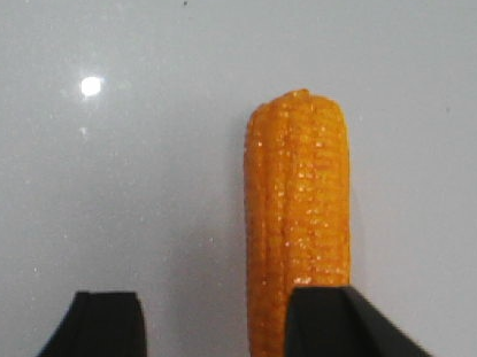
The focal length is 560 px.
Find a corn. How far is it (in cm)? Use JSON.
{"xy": [297, 156], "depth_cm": 21.9}
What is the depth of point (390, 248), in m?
0.254
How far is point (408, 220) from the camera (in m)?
0.258
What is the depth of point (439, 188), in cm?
26.4
